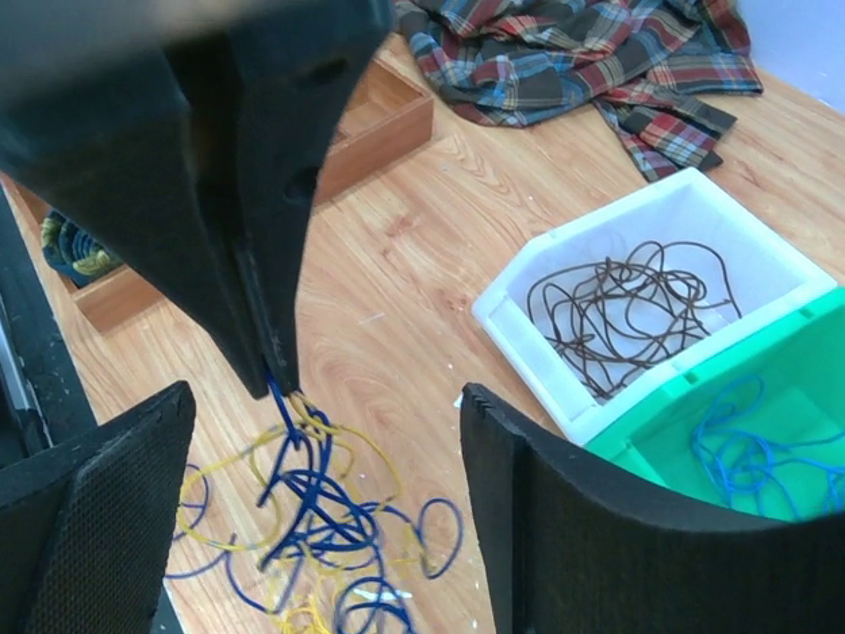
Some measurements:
The white bin @ (680, 210), when compared with the plaid cloth @ (522, 60) in the photo, sits on the right.
The vertical direction in the picture that takes the plaid cloth @ (522, 60) to the white bin @ (680, 210) is down.
